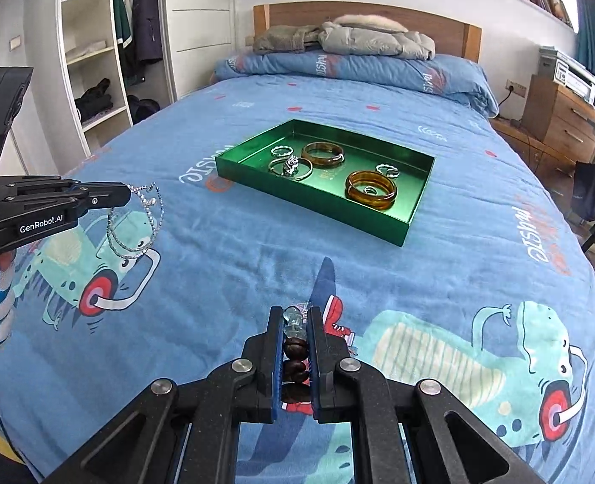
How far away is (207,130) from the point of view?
1.897ft

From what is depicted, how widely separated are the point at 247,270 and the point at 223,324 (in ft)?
0.210

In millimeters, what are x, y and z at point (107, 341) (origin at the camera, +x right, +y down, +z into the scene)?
(-202, 105, 209)

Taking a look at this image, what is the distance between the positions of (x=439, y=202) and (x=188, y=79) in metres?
1.689

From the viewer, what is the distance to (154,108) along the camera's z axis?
1.362m

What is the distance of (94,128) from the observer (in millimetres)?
1243

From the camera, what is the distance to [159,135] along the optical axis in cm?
59.7

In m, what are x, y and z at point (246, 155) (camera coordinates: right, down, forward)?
(-0.089, -0.152, 0.436)

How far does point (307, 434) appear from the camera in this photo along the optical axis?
158 mm

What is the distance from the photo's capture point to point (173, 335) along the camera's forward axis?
21.8 cm

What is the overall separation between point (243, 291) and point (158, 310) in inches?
3.76

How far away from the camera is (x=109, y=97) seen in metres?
1.005

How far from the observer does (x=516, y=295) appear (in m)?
0.224

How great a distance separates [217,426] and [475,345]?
0.245 meters

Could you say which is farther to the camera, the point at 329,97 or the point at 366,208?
the point at 329,97

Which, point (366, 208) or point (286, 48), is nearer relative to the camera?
point (366, 208)

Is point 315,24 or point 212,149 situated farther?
point 315,24

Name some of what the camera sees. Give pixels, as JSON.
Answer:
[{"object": "fine silver rhinestone chain", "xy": [136, 219]}]
